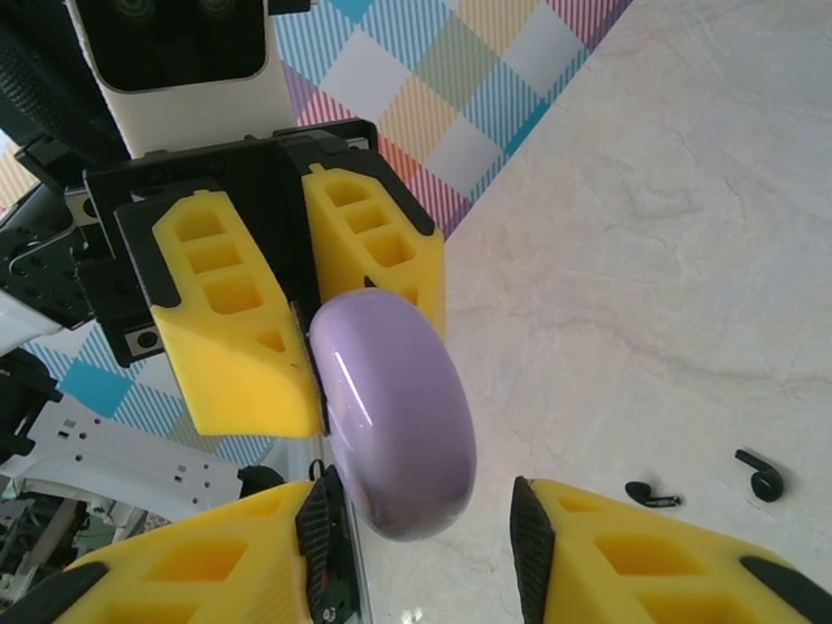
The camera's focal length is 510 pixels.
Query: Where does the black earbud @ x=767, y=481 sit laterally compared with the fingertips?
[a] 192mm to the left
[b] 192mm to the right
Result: b
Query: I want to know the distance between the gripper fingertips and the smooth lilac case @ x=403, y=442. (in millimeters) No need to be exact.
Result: 15mm.
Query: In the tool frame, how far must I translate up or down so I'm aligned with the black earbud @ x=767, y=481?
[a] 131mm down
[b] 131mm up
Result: a
